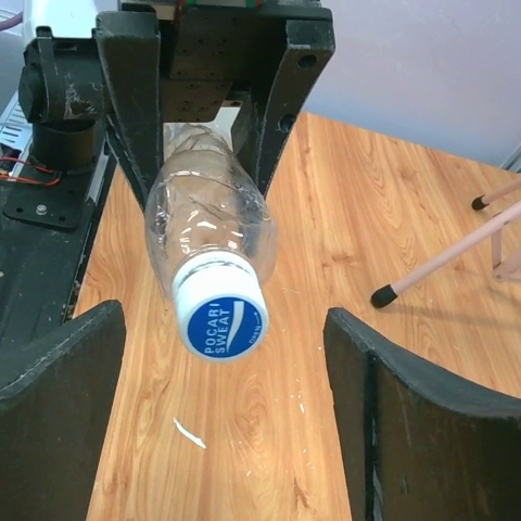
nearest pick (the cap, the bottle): the cap
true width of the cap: 3 cm
